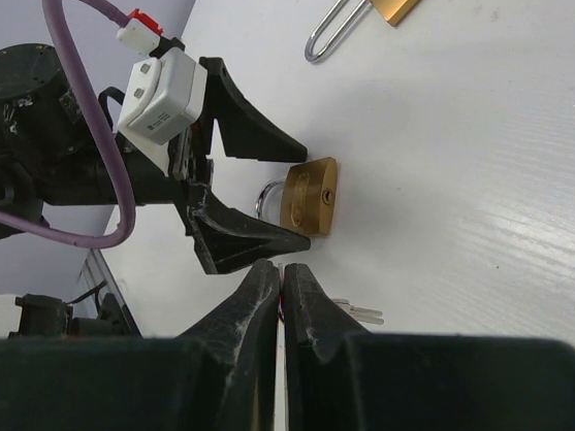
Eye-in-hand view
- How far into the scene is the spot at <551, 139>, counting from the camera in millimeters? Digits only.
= 227
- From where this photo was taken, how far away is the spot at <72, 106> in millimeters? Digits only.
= 255
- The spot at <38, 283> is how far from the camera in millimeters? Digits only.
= 794
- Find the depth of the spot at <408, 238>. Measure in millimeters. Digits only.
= 279
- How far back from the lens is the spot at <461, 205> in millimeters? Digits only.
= 256
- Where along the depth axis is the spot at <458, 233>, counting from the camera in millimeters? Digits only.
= 253
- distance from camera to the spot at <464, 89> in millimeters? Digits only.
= 278
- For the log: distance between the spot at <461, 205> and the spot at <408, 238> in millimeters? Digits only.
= 42
